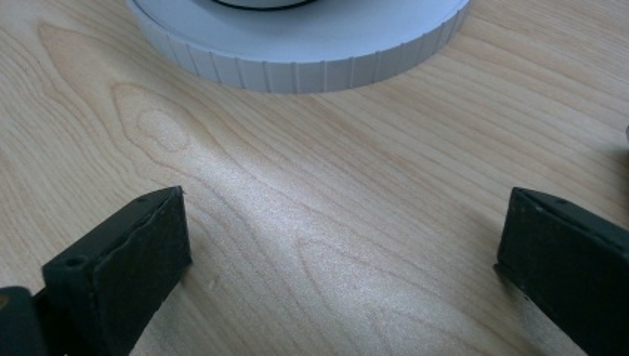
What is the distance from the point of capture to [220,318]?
9.0 centimetres

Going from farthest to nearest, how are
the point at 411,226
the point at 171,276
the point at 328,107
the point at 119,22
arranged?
the point at 119,22 → the point at 328,107 → the point at 411,226 → the point at 171,276

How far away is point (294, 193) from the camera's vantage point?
10.7 centimetres

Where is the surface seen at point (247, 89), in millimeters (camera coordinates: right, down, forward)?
(-26, -35, 127)

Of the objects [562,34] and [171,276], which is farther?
[562,34]

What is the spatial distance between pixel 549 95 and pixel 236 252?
0.426ft

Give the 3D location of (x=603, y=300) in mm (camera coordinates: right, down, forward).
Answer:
(53, 23, 59)

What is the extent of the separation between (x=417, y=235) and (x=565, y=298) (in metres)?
0.040

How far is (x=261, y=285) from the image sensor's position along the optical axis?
94mm

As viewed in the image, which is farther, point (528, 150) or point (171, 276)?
point (528, 150)

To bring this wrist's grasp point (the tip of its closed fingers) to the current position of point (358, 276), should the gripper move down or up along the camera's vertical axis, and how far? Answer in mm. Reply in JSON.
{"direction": "down", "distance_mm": 22}

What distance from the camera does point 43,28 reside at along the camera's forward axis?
0.474 ft

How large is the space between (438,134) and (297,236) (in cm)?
6.3

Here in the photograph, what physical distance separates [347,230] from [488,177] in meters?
0.052

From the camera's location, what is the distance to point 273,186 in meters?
0.108

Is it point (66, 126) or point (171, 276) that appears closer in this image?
point (171, 276)

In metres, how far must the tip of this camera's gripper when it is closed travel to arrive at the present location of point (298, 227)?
0.020

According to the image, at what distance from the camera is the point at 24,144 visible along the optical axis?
0.383 ft

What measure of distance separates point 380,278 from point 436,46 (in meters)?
0.096

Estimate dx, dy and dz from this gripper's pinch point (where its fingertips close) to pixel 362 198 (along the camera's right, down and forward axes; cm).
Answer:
(0.7, 0.0, -0.7)

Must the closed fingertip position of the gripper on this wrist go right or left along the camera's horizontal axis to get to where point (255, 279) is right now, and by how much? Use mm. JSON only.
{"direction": "left", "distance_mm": 26}

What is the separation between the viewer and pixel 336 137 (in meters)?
0.116

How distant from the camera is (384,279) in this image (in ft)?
0.308

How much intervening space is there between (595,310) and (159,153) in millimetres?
125

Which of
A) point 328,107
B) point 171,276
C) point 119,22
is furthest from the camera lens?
point 119,22

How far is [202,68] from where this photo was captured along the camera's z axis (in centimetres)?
12.7

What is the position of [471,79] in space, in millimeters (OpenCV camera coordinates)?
(63, -39, 128)
